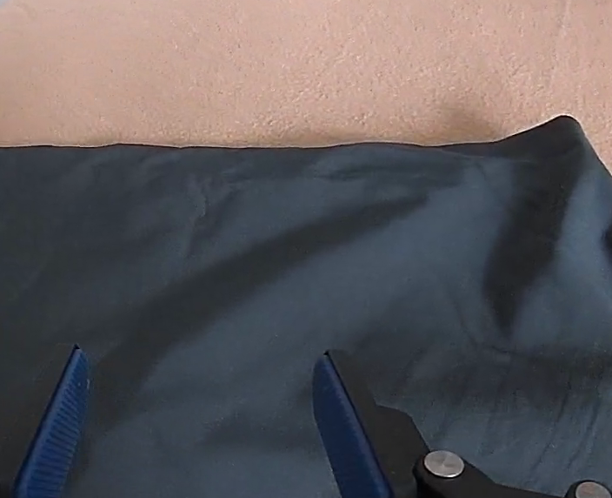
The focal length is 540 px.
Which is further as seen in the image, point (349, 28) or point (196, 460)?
point (349, 28)

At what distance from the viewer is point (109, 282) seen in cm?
24.8

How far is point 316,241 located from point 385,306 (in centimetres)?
4.5

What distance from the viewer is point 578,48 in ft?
0.95

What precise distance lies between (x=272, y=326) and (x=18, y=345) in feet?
0.42

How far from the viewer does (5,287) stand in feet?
0.84

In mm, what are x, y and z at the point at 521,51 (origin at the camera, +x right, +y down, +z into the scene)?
(136, -116, 295)

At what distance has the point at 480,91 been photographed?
11.11 inches

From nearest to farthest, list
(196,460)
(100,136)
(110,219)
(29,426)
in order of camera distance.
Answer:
(29,426) → (196,460) → (110,219) → (100,136)

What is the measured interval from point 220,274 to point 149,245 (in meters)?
0.04

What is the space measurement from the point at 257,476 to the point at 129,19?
36.1 centimetres

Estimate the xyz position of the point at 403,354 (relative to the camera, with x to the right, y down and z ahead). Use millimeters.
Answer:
(39, 40, 204)

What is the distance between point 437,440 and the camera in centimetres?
18.4

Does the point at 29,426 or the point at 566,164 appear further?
the point at 566,164

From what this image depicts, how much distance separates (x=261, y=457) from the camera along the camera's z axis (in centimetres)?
19.4

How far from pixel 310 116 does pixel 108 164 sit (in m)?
0.12

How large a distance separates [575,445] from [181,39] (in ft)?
1.13

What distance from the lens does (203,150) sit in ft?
0.94

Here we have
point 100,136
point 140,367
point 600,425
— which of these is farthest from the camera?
point 100,136

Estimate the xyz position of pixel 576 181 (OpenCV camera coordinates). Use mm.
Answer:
(120, -27, 213)

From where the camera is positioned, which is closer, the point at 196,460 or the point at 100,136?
the point at 196,460

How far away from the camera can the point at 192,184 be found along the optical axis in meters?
0.27

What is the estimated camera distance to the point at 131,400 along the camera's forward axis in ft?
0.70
